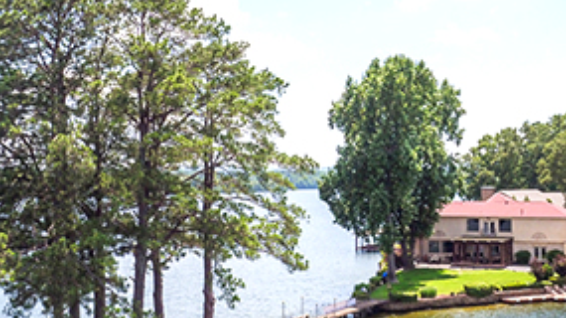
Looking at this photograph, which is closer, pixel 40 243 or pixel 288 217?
pixel 40 243

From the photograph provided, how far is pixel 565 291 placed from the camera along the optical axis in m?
57.0

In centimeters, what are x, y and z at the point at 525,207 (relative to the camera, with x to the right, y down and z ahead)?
(2504, 505, 7012)

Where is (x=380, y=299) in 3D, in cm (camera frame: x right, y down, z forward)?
(780, 1125, 5401)

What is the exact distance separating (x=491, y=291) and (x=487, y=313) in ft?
16.4

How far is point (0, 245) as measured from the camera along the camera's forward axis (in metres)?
23.5

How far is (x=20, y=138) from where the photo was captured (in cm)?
2622

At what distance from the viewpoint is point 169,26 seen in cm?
3006

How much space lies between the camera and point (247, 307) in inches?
2330

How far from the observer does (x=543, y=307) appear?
52.8m

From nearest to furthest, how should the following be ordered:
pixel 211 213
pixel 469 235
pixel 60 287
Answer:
pixel 60 287 → pixel 211 213 → pixel 469 235

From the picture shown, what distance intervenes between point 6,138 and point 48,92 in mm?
2606

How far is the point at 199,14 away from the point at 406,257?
4323 cm

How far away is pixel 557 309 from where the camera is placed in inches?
2046

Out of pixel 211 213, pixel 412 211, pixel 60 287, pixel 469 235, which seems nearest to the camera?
pixel 60 287

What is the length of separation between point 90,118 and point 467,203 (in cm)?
5447

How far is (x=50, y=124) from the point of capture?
27202mm

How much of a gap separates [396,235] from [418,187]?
896cm

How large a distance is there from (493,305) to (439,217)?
17406 mm

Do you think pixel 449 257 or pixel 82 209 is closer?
pixel 82 209

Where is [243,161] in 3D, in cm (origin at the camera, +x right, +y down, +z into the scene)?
(-187, 14, 3148)

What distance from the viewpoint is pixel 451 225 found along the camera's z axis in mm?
72612

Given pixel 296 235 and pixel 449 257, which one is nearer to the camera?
pixel 296 235
